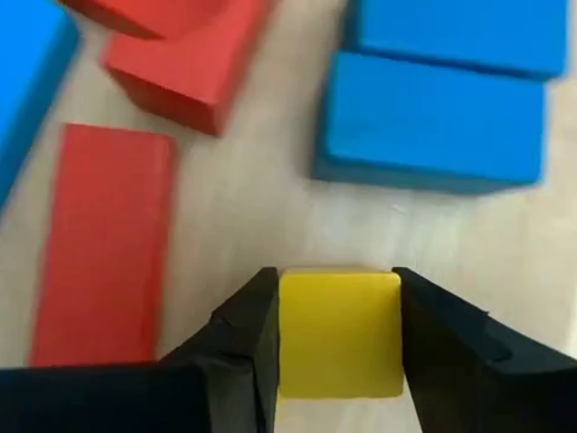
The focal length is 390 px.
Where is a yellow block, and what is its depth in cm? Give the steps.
Location: (340, 306)
Endpoints: (341, 272), (341, 397)
Apparent span = 397 − 272 = 125 px
Actual span ≈ 2.9 cm
Distance = focal length × actual span / apparent span = 390 × 2.9 / 125 = 9.0 cm
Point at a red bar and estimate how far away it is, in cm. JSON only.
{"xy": [107, 239], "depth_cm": 10.3}
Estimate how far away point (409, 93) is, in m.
0.099
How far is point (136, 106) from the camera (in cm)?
11.7
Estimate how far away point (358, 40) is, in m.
0.099
